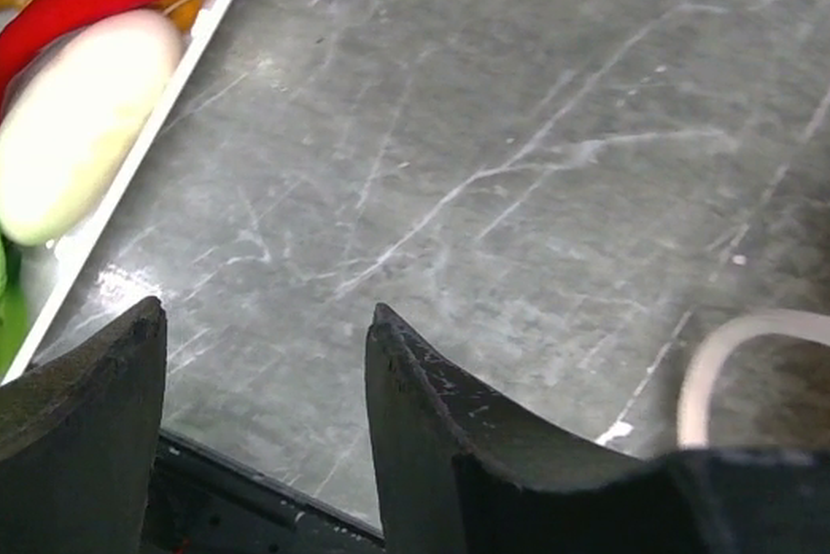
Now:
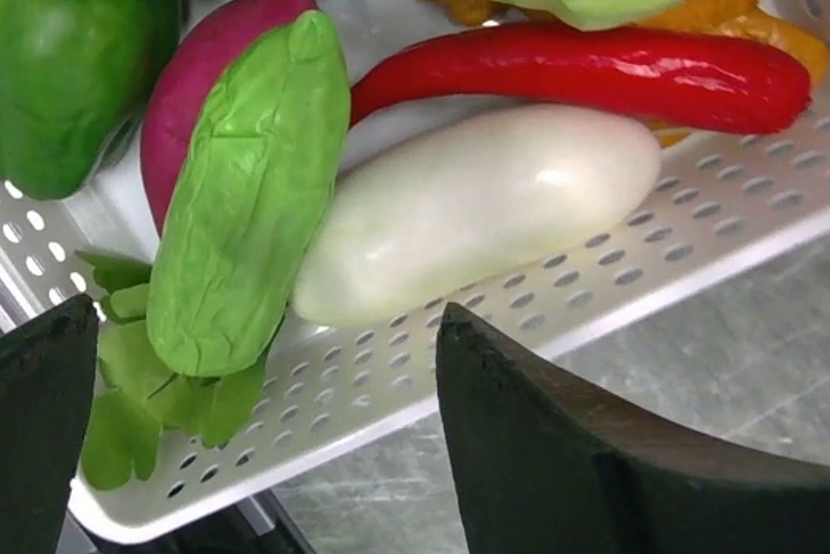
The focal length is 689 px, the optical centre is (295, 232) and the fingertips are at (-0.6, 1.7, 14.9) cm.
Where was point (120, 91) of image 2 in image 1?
out of view
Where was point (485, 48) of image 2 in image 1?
[33, 14]
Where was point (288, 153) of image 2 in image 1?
out of view
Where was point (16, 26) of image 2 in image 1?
out of view
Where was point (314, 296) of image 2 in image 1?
[13, 218]
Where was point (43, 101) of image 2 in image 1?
out of view
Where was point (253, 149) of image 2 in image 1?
out of view
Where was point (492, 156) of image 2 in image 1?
[65, 72]
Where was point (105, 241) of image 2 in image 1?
out of view
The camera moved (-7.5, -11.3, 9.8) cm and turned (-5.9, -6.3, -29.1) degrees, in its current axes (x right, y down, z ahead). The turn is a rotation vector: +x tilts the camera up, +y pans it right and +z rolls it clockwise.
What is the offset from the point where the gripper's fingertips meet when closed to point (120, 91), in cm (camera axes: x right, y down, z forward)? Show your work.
In image 1: out of view, so can't triangulate
Depth by eye ≈ 21.4 cm
Right of the camera = (x - centre x) * depth / focal length = (120 - 295) * 21.4 / 689 = -5.4 cm
Down from the camera = (y - centre y) * depth / focal length = (91 - 232) * 21.4 / 689 = -4.4 cm
Offset = (right, down, depth) - fingertips = (-5.4, -4.4, 21.4) - (-0.6, 1.7, 14.9) = (-4.8, -6.1, 6.5) cm
Between the fingers? no
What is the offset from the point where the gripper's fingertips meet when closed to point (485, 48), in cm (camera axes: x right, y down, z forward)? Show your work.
In image 1: (33, 14)
Lens distortion: small
Without the rotation = (33, 14) rotated by (5.9, 6.3, 29.1) degrees = (261, -142)
Shift in x = 261 - 485 = -224 px
Pixels from centre = 261 - 295 = -34 px
Depth = (focal length * move right - pixels from centre * move ahead) / shift = (689 * (-7.5) - (-34) * 9.8) / (-224) = (-5167.5 - (-333.2)) / (-224) = -4834.3 / (-224) = 21.6 cm
Right of the camera = (x - centre x) * depth / focal length = (485 - 295) * 21.6 / 689 = 6.0 cm
Down from the camera = (y - centre y) * depth / focal length = (48 - 232) * 21.6 / 689 = -5.8 cm
Offset = (right, down, depth) - fingertips = (6.0, -5.8, 21.6) - (-0.6, 1.7, 14.9) = (6.6, -7.5, 6.7) cm
Between the fingers? no
